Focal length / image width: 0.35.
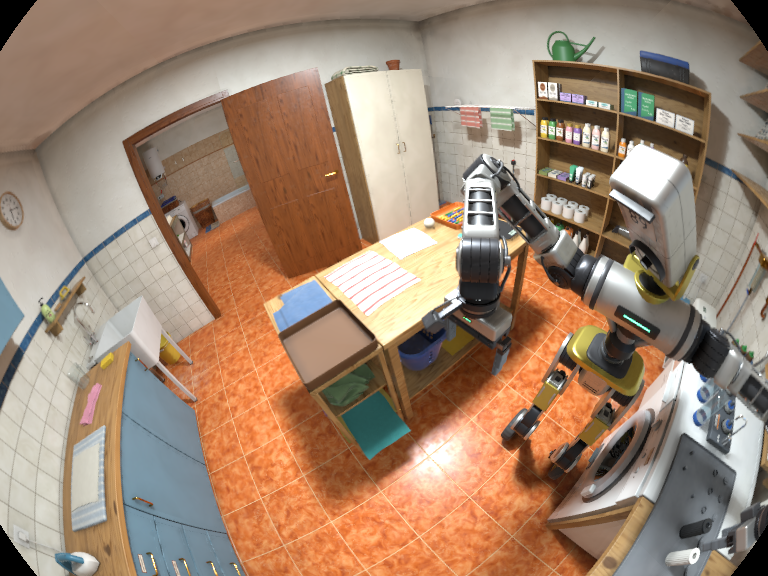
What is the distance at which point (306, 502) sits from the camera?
116.4 centimetres

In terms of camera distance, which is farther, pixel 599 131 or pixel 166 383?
pixel 166 383

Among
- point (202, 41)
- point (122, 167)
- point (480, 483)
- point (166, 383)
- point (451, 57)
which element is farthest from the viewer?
point (451, 57)

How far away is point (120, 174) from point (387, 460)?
306.4cm

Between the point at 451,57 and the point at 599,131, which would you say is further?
the point at 451,57

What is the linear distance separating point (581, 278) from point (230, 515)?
208.3 centimetres

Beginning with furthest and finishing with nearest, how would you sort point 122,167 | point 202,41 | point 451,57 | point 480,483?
point 451,57, point 122,167, point 202,41, point 480,483

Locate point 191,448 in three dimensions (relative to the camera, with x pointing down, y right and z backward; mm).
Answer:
(1060, -1271, -1255)

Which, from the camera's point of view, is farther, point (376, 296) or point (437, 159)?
point (437, 159)

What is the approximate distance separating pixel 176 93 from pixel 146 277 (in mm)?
1760

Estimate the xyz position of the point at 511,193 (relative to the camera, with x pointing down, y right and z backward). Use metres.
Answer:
(-0.203, 0.273, -0.515)

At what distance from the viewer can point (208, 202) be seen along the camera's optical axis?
5.31 meters

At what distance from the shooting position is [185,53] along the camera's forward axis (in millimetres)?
1261

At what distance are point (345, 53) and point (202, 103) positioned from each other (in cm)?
153.2

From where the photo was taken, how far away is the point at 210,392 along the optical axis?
1.86 metres

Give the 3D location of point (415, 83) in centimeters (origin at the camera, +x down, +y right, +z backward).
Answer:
(-215.0, 33.1, -228.4)

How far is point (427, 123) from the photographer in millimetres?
2613

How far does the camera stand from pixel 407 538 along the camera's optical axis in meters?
0.95

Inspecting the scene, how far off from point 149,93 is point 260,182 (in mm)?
1463

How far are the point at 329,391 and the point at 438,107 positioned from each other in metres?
3.48

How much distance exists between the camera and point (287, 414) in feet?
5.42

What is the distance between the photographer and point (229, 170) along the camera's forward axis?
550.5 centimetres

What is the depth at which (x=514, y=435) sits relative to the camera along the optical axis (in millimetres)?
1281
